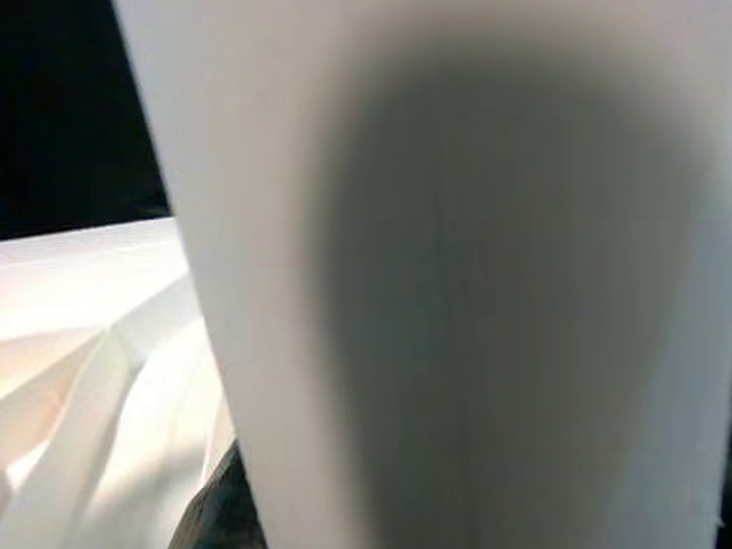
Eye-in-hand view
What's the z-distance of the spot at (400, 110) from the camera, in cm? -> 4.6 cm
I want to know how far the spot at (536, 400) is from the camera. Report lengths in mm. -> 51 mm
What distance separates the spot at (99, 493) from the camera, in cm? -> 24.6 cm
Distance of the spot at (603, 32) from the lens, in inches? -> 1.7 in
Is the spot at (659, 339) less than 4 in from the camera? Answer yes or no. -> yes
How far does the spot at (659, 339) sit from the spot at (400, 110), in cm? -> 2.7 cm
